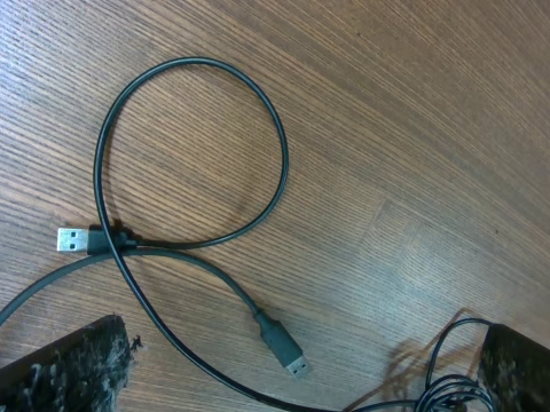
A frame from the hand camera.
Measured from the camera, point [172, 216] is 203 millimeters away.
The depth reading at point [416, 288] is 267 millimeters.
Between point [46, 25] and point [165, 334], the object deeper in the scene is point [165, 334].
